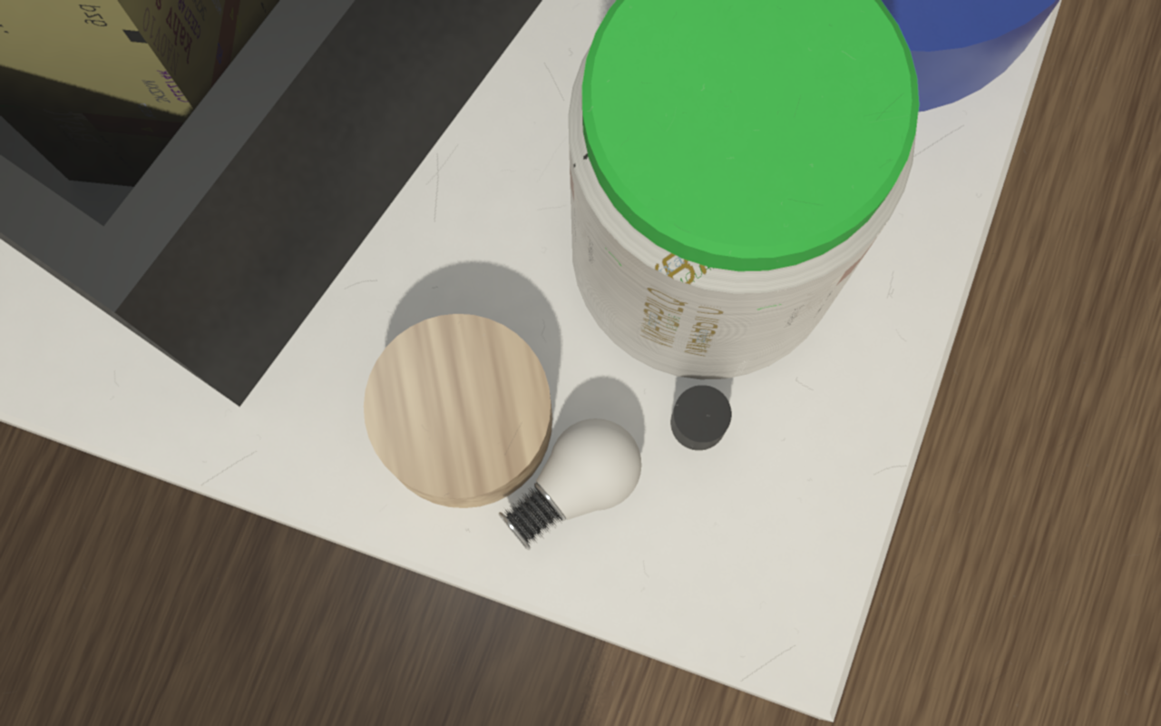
the bulb @ <579, 478> depth estimate:
413 mm
the cylinder @ <459, 410> distance from viewpoint:
415 mm
camera depth of the jar @ <733, 171>:
321 mm
